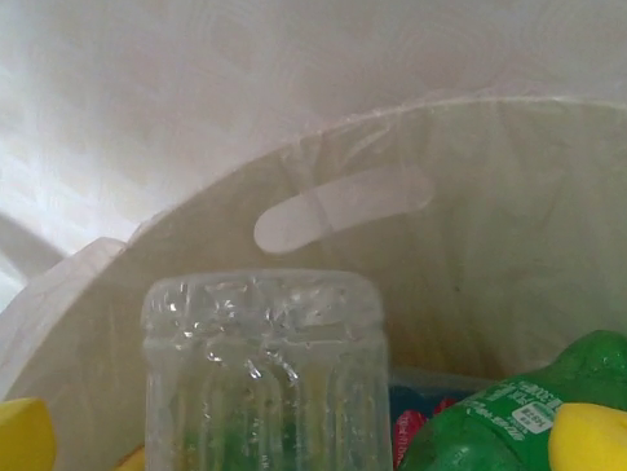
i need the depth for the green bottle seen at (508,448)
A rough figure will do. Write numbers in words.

Seventeen centimetres.

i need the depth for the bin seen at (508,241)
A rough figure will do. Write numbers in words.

Twenty-four centimetres.

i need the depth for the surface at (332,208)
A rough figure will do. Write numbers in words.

Twenty-five centimetres.

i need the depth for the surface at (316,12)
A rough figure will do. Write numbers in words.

Twenty-three centimetres.

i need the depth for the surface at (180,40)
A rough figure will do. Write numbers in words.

Twenty-six centimetres.

